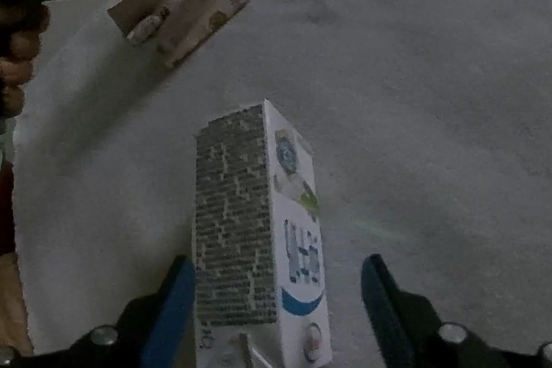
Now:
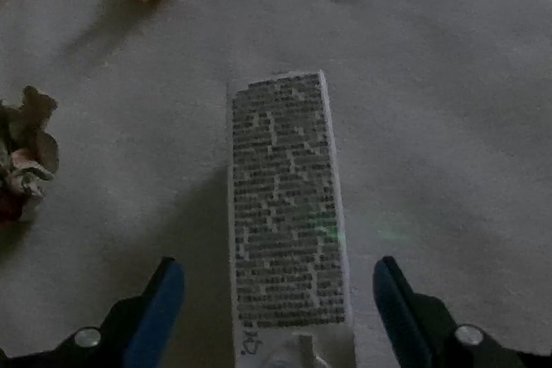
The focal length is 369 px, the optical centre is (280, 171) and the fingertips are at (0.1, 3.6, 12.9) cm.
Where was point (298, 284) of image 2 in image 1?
[240, 290]
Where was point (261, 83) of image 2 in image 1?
[218, 119]
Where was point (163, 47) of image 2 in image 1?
[171, 91]
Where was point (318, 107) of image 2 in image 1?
[260, 134]
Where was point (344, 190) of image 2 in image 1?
[317, 202]
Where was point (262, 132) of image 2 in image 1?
[217, 162]
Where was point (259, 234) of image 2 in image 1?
[212, 249]
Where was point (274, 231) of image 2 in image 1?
[223, 245]
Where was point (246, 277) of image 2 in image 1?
[203, 284]
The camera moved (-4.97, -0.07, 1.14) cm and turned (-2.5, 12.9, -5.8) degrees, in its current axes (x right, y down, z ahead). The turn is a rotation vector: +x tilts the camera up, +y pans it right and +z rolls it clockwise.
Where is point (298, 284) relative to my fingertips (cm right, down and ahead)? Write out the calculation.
Same point in image 1: (240, 290)
Lens distortion: small
Without the rotation = (240, 290) rotated by (2.5, -12.9, 5.8) degrees = (142, 269)
Parallax in x = 142 - 298 = -156 px
Pixels from centre = 142 - 280 = -138 px
Depth = (focal length · move right - pixels from centre · move ahead) / parallax = (369 · (-4.97) - (-138) · 1.14) / (-156) = (-1833.93 - (-157.32)) / (-156) = -1676.61 / (-156) = 10.7 cm
Right of the camera = (x - centre x) · depth / focal length = (298 - 280) · 10.7 / 369 = 0.5 cm
Down from the camera = (y - centre y) · depth / focal length = (284 - 171) · 10.7 / 369 = 3.3 cm
From the fingertips = (right, down, depth) - fingertips = (0.5, 3.3, 10.7) - (0.1, 3.6, 12.9) = (0.4, -0.3, -2.2) cm
Would closing now pinch that exact spot? yes
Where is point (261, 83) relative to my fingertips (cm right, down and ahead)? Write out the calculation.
Same point in image 1: (218, 119)
Lens distortion: small
Without the rotation = (218, 119) rotated by (2.5, -12.9, 5.8) degrees = (134, 88)
Parallax in x = 134 - 261 = -127 px
Pixels from centre = 134 - 280 = -146 px
Depth = (focal length · move right - pixels from centre · move ahead) / parallax = (369 · (-4.97) - (-146) · 1.14) / (-127) = (-1833.93 - (-166.44)) / (-127) = -1667.49 / (-127) = 13.1 cm
Right of the camera = (x - centre x) · depth / focal length = (261 - 280) · 13.1 / 369 = -0.7 cm
Down from the camera = (y - centre y) · depth / focal length = (83 - 171) · 13.1 / 369 = -3.1 cm
From the fingertips = (right, down, depth) - fingertips = (-0.7, -3.1, 13.1) - (0.1, 3.6, 12.9) = (-0.8, -6.7, 0.2) cm
Would closing now pinch that exact spot? no
